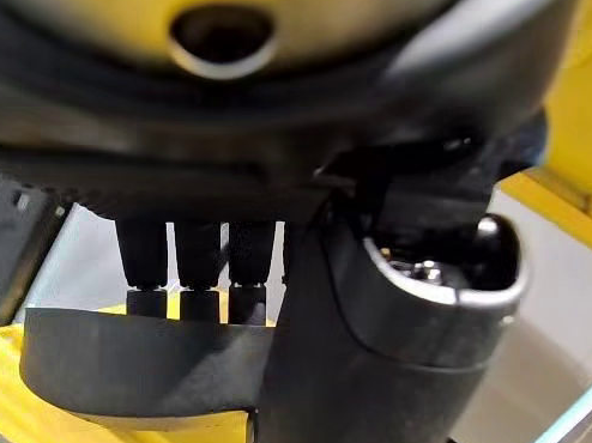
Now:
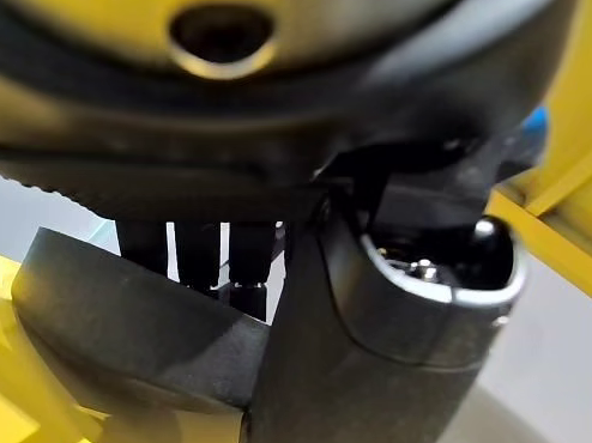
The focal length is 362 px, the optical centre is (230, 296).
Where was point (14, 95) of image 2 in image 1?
on the gripper
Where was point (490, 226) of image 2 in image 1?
on the gripper
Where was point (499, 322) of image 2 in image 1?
on the gripper
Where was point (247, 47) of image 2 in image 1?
on the gripper
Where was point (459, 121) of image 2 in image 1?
on the gripper
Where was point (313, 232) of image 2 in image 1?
on the gripper
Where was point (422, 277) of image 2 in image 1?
on the gripper
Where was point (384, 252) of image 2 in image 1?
on the gripper
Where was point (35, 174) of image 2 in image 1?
on the gripper
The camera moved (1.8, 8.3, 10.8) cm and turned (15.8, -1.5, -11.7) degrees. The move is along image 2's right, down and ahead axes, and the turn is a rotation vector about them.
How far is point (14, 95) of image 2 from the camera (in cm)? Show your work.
In image 1: it moves with the camera, so can't triangulate
Depth by eye ≈ 4.5 cm
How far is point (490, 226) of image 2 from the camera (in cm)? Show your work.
In image 1: it moves with the camera, so can't triangulate
Depth by eye ≈ 5.8 cm
